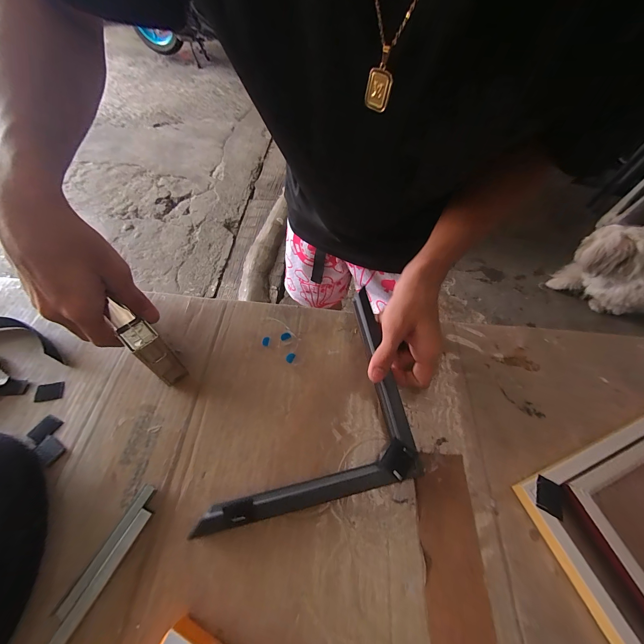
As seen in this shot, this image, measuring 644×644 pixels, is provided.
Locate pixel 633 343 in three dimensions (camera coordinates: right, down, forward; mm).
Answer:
(390, 26, 344)

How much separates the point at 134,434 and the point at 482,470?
334 millimetres

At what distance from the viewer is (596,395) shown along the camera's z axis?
0.992 ft

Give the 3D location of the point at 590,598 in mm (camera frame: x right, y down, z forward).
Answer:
(204, 210, 209)

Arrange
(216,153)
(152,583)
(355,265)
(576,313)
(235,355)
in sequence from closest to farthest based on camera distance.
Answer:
(152,583)
(235,355)
(355,265)
(576,313)
(216,153)

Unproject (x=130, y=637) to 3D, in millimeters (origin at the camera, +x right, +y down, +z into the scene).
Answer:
(-137, 226, 197)

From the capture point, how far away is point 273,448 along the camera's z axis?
26.8 centimetres

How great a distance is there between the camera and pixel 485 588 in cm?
21.6

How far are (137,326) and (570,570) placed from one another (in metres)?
0.406

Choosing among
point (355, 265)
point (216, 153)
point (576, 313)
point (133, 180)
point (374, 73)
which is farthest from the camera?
point (216, 153)

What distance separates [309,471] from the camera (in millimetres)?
257

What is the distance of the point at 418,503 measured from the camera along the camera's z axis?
248 millimetres

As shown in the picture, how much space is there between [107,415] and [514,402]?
0.421 meters

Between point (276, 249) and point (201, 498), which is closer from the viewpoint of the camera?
point (201, 498)

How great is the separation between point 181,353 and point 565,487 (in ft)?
1.294

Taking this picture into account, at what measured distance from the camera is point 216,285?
1.378 m

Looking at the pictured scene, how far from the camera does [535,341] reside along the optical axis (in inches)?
13.20

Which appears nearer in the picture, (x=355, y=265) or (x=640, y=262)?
(x=355, y=265)

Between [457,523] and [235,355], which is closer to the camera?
[457,523]

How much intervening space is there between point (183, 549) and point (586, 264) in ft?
5.688

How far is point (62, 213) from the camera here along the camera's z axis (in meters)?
0.211

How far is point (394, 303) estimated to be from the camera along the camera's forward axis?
27.3cm

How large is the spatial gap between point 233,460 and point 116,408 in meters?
0.131
